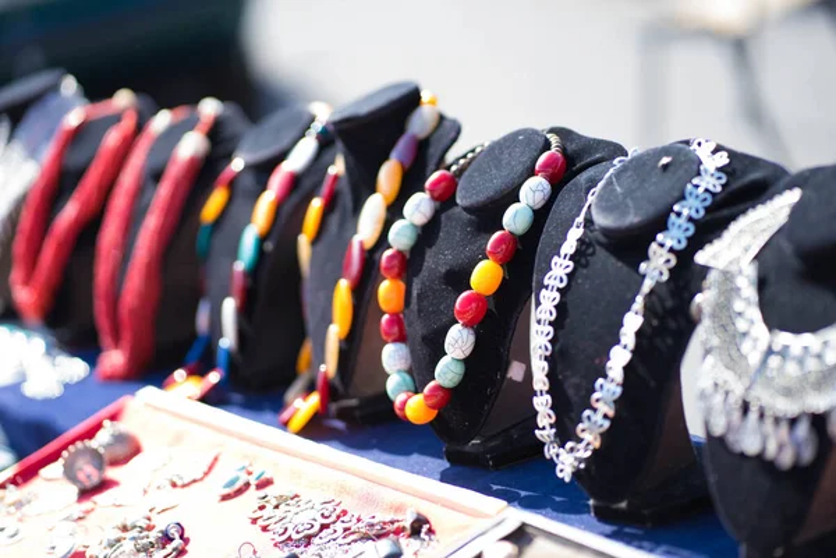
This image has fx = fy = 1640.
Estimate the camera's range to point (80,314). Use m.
approximately 1.474m

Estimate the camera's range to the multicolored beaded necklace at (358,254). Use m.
approximately 1.160m

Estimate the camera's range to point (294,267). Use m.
approximately 1.271m

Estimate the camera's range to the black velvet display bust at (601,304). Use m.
approximately 0.974m

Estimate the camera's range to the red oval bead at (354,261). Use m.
approximately 1.162m

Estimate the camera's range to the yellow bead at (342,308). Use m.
approximately 1.168m

